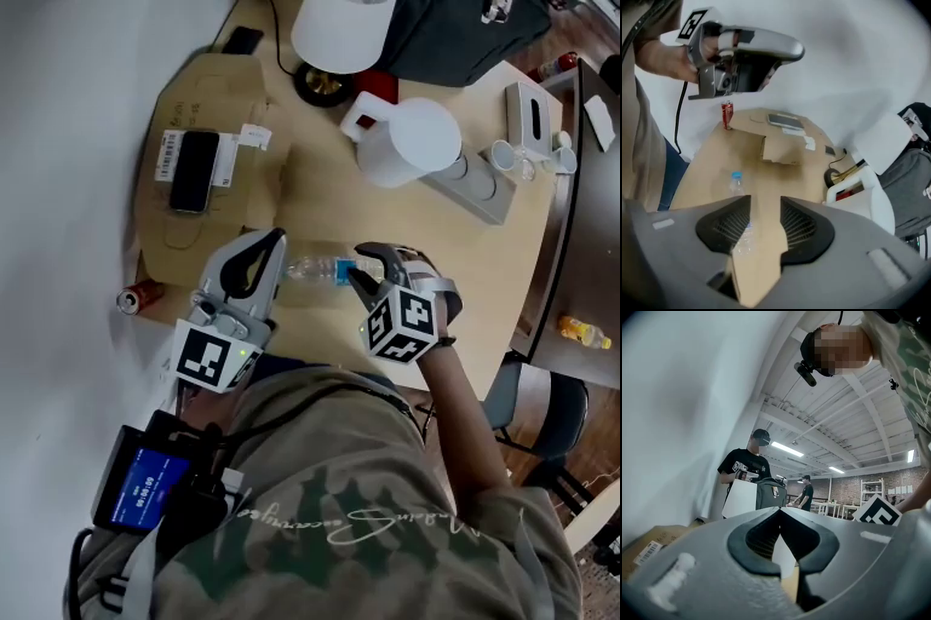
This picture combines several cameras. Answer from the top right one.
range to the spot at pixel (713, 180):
27.4 cm
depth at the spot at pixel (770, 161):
40.3 cm
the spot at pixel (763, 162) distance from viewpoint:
39.1 cm
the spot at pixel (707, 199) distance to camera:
22.8 cm
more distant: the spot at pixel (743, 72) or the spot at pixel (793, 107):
the spot at pixel (793, 107)
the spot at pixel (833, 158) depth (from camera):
58.6 cm
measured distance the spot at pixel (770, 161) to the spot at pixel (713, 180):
24.2 cm
